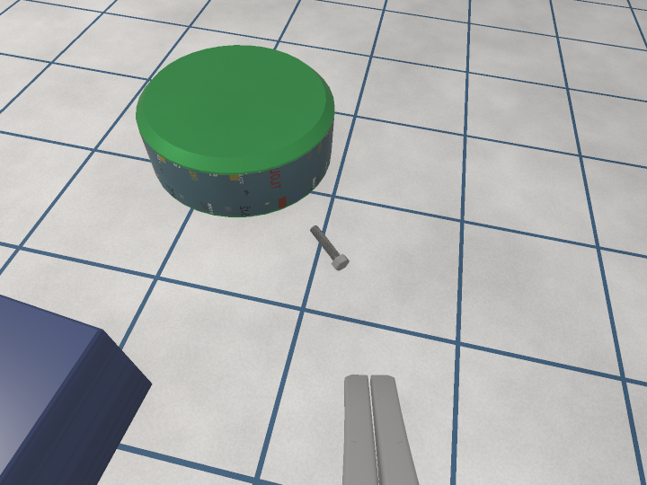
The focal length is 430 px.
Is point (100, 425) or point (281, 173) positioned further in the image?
point (281, 173)

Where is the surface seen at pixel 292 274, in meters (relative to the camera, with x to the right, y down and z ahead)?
(-0.013, 0.013, 0.175)

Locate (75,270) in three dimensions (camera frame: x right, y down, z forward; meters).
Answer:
(-0.098, 0.011, 0.171)

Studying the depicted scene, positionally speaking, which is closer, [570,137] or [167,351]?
[167,351]

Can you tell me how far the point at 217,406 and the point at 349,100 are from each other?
0.174m

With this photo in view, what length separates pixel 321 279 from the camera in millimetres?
174

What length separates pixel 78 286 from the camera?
16.7cm

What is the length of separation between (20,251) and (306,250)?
0.382 ft

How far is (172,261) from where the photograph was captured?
17.5 cm

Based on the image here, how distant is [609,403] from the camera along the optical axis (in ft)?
0.493

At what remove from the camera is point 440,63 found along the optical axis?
0.267 m

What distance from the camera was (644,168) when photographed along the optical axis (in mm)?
221

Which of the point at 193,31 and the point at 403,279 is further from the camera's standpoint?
the point at 193,31

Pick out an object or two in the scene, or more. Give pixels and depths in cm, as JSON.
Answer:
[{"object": "bolt", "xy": [330, 249], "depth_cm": 17.7}, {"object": "block", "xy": [61, 397], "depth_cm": 10.1}, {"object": "can", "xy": [237, 129], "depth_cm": 17.1}]

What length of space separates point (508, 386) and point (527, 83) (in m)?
0.191

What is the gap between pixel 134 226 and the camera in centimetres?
18.5

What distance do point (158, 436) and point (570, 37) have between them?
33.7 cm

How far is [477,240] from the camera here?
18.9cm
